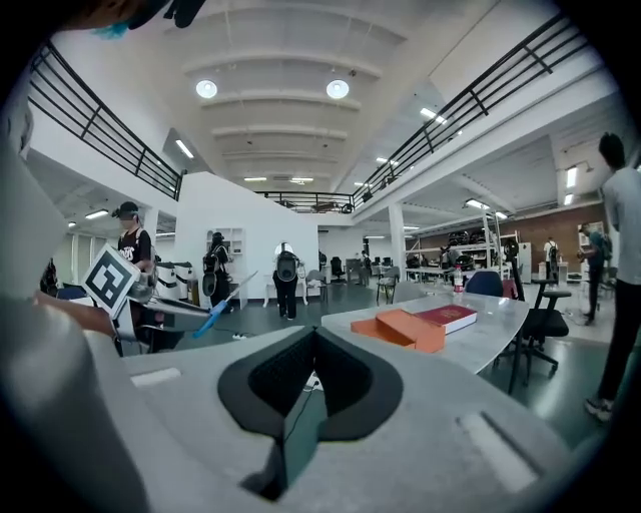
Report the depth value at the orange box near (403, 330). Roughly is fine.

44cm

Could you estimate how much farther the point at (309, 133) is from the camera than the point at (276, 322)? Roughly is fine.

274cm

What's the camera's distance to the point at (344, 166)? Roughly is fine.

662cm

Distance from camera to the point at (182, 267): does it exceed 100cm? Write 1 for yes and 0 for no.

1

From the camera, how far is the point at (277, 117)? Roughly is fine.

453cm

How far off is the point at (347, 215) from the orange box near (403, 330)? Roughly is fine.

579cm

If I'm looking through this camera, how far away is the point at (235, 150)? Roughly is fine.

564cm

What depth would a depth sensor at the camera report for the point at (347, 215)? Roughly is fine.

590cm

